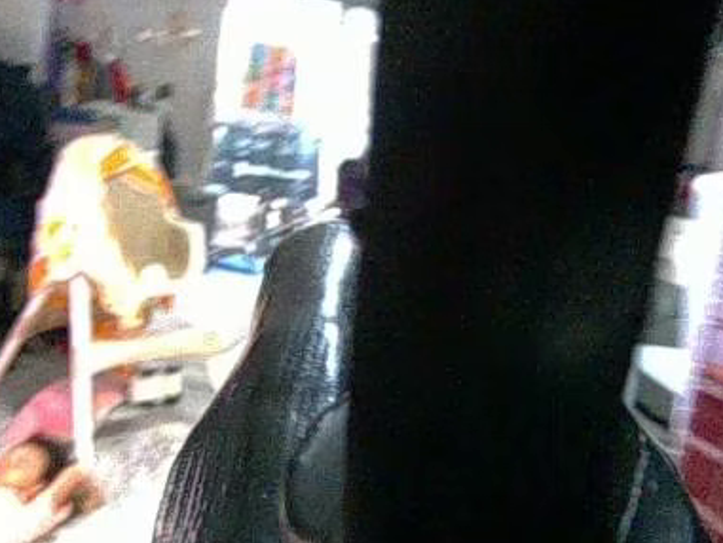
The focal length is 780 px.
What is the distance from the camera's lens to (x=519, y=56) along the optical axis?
5.0 centimetres

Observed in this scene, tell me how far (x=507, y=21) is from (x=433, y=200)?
0.041ft

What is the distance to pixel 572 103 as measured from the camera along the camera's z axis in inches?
2.00

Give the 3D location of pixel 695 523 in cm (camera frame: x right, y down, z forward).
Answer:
(2.8, 2.1, 6.6)

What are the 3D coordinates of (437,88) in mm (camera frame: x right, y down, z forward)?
(5, -12, 51)

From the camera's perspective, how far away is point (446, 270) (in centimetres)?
5.4

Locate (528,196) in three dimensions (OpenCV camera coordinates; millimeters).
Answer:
(11, -5, 52)

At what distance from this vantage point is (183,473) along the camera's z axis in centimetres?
6.5

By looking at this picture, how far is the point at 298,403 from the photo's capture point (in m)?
0.066

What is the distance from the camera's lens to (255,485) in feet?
0.204

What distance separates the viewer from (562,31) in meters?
0.050

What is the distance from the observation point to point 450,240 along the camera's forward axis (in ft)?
0.175

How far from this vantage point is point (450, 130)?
51mm
